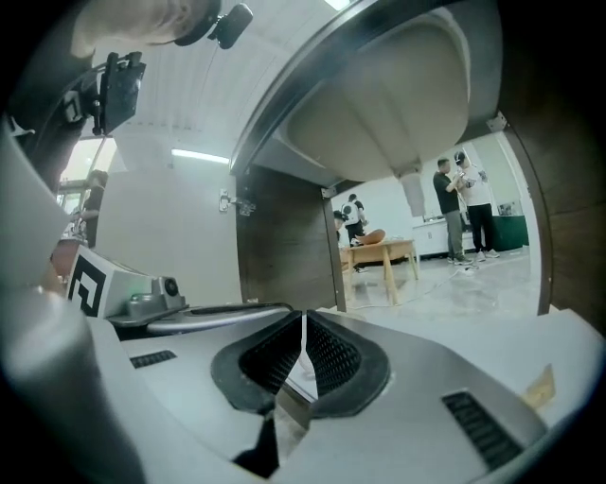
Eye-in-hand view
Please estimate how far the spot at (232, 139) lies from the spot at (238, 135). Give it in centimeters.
15.9

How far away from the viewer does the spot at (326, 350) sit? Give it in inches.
3.1

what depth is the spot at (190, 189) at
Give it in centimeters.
28.9

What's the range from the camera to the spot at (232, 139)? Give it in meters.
2.289

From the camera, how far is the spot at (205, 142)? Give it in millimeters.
2148

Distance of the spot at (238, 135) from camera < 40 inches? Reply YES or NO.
NO

